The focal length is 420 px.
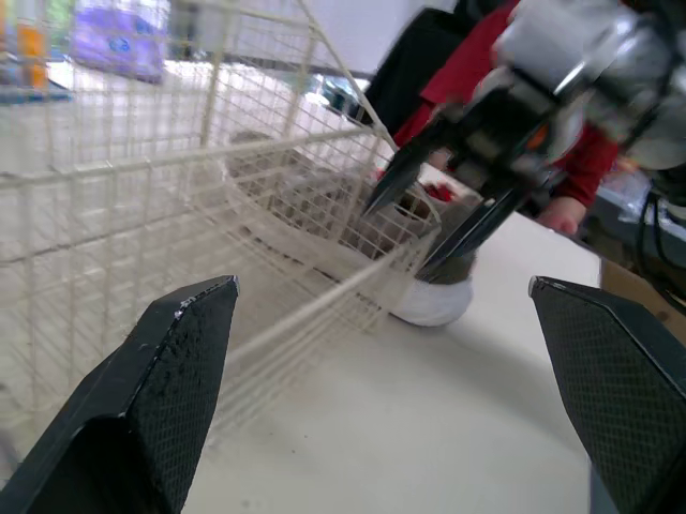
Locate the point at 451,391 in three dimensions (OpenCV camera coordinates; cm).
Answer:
(7.6, 9.8, 29.4)

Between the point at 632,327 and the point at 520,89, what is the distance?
0.18m

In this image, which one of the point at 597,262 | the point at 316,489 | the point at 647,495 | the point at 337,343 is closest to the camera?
the point at 647,495

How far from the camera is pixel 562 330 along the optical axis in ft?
0.28

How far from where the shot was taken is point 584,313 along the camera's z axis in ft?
0.26

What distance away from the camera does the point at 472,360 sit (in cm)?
32.8

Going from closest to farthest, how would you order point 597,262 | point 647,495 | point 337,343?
point 647,495
point 337,343
point 597,262

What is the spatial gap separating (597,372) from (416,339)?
25.6cm

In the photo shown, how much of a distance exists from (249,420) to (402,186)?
0.16 meters

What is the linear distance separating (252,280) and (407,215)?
128 millimetres

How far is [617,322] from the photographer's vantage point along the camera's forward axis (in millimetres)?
71

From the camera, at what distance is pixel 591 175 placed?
0.88 meters

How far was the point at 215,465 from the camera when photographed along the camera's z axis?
0.20 m

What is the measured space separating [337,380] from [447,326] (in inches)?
5.04

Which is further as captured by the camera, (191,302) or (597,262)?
(597,262)

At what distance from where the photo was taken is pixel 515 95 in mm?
218

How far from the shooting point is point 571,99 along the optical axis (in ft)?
0.73

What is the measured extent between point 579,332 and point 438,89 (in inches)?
34.41

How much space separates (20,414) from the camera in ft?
0.59

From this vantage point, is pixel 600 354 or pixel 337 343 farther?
pixel 337 343

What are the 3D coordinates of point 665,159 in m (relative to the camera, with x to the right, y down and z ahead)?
(0.207, -0.061, 0.266)

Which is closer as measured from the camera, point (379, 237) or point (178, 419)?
point (178, 419)

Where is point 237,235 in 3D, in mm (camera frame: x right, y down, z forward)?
(-91, -16, 354)
